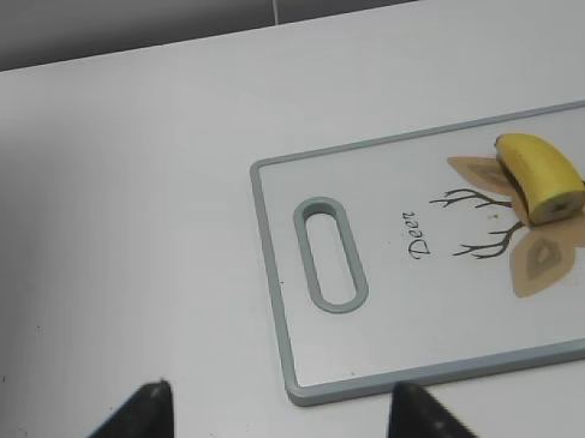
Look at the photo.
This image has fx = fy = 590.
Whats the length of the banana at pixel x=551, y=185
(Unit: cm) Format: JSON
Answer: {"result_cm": 7.0}
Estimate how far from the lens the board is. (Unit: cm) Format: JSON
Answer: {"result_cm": 38.3}
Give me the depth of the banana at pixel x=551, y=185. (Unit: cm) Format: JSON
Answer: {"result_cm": 39.5}
